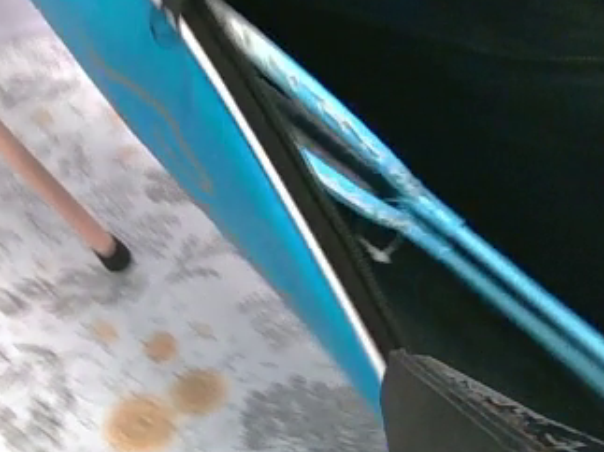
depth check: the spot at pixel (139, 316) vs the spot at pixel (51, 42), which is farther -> the spot at pixel (51, 42)
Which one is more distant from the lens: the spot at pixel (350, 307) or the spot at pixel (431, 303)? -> the spot at pixel (431, 303)
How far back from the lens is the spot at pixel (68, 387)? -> 18.5 inches
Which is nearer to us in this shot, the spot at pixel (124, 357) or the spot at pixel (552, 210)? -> the spot at pixel (552, 210)
